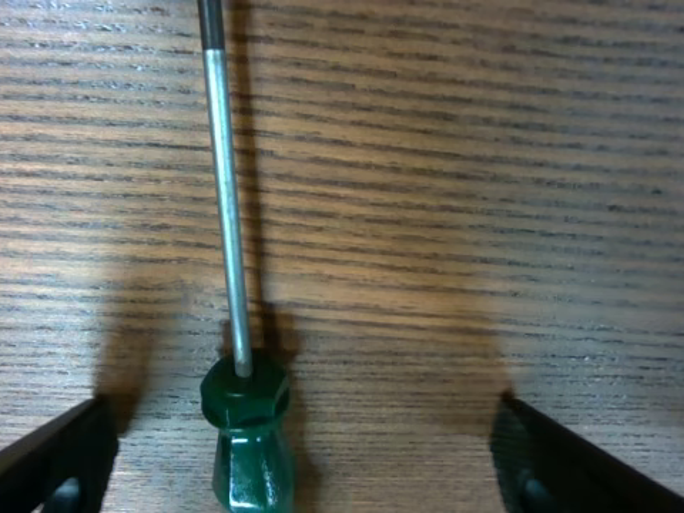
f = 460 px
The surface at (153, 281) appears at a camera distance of 8.2cm.
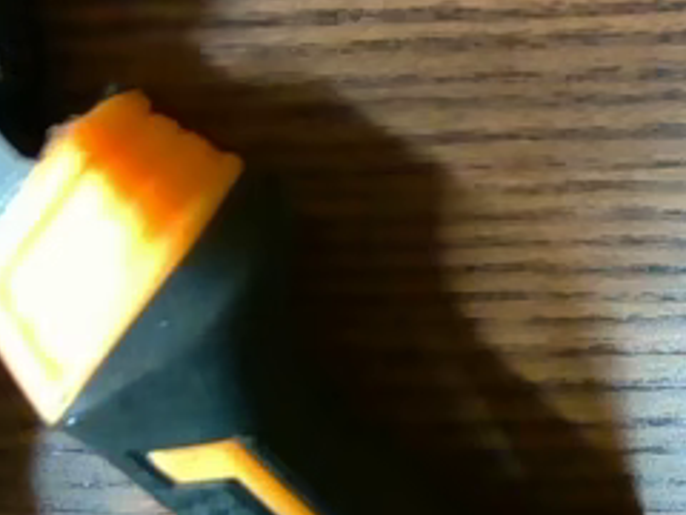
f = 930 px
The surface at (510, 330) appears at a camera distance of 8.6cm.
